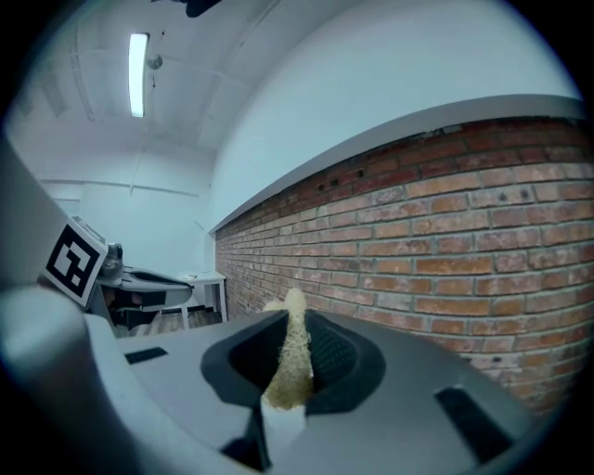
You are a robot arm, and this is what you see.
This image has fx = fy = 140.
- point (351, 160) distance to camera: 20 inches
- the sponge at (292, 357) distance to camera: 4 inches
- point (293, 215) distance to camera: 30 inches
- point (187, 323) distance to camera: 52 inches
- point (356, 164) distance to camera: 19 inches
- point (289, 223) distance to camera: 31 inches
